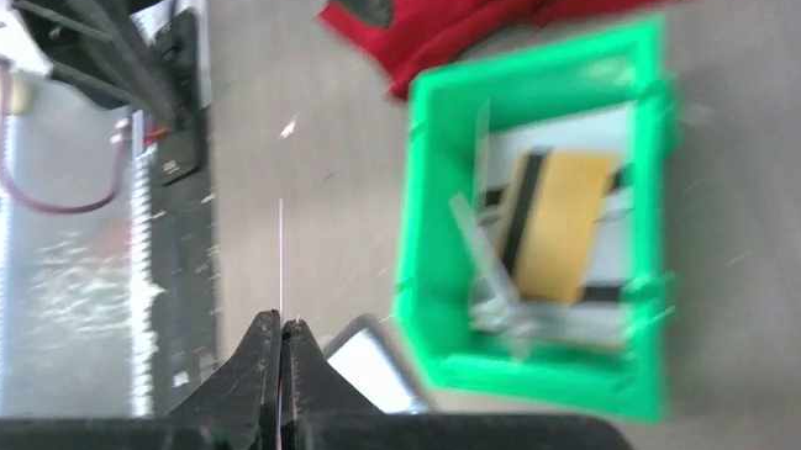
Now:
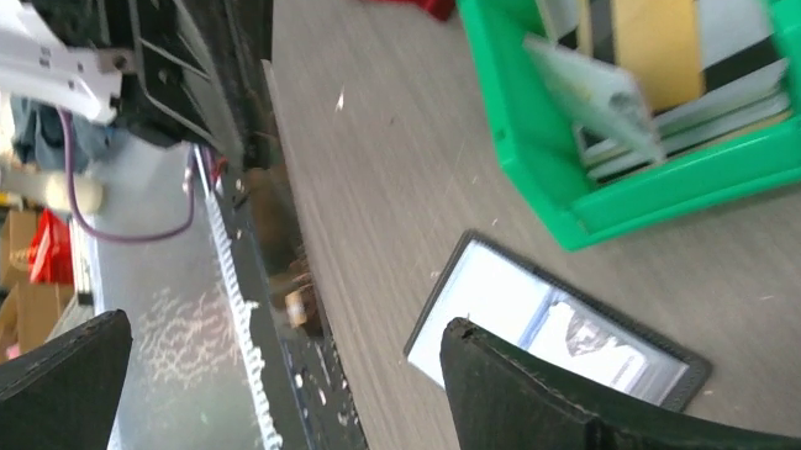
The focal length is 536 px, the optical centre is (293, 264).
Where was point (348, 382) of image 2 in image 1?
hidden
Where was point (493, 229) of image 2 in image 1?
[385, 323]
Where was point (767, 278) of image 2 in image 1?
out of view
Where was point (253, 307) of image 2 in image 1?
[159, 292]
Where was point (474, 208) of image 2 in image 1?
[373, 297]
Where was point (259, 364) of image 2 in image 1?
[151, 348]
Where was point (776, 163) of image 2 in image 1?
[596, 398]
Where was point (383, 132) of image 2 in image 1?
[318, 182]
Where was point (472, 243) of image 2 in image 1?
[363, 331]
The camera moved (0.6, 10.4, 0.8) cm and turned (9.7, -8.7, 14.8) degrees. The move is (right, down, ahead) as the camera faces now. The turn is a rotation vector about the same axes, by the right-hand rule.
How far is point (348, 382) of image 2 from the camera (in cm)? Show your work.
In image 1: hidden, so can't triangulate
Depth by eye ≈ 44.3 cm
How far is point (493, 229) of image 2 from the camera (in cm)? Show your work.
In image 1: (385, 323)
Lens distortion: small
Corrected for the turn = (385, 323) rotated by (-9.7, 8.7, -14.8) degrees = (501, 382)
Parallax in y = 382 - 229 = 153 px
Pixels from centre = 382 - 264 = 118 px
Depth = (focal length × move down - pixels from centre × move ahead) / parallax = (536 × 10.4 - 118 × 0.8) / 153 = (5574.4 - 94.4) / 153 = 5480 / 153 = 35.8 cm
